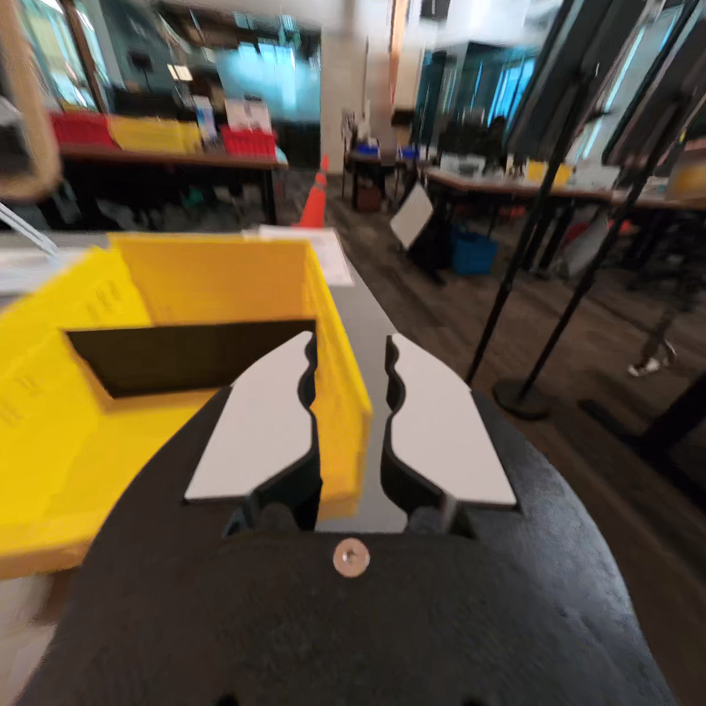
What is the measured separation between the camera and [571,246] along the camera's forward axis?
8.356 ft

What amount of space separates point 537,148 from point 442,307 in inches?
52.72

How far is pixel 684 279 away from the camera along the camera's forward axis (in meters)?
2.410

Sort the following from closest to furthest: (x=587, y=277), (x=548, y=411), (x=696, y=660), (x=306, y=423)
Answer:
(x=306, y=423) < (x=696, y=660) < (x=587, y=277) < (x=548, y=411)

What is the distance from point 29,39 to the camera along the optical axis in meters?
3.848

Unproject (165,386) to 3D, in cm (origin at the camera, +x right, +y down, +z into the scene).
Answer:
(-17.2, 3.1, 27.2)

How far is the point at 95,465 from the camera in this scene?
21.8 cm

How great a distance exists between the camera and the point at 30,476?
18.4cm

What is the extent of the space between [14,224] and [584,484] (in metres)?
1.569

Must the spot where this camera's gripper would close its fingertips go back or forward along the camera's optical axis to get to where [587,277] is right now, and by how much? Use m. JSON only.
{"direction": "forward", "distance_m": 0.855}

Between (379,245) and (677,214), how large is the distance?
2.604m

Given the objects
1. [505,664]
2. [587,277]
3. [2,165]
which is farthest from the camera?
[587,277]

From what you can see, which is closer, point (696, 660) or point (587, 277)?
point (696, 660)

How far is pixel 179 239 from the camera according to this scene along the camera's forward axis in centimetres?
32.3

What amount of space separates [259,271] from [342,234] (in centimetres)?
317.3

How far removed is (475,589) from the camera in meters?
0.047

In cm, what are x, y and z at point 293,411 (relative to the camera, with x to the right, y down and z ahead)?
(-1.7, 1.7, 8.5)

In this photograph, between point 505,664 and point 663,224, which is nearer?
point 505,664

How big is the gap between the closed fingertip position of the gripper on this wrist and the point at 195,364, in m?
0.184

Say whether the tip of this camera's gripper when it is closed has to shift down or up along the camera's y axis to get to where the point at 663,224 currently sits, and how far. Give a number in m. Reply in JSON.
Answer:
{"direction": "up", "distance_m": 1.157}

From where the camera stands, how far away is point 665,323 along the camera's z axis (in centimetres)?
133.5

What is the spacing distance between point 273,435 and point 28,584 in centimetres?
21.0

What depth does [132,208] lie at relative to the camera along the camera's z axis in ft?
6.737

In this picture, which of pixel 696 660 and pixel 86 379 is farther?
pixel 696 660

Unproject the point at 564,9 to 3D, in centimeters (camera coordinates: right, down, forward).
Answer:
(39.3, -63.8, 55.1)

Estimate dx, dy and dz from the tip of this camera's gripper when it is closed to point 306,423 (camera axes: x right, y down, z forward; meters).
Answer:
(-0.012, 0.027, -0.064)

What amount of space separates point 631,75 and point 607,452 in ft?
22.322
